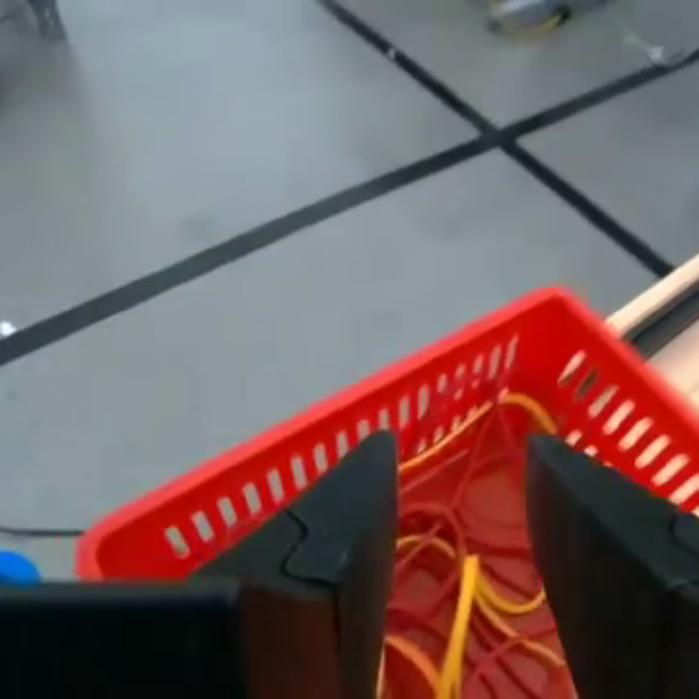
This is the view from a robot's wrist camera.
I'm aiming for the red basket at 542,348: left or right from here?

right

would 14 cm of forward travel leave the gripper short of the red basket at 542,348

no

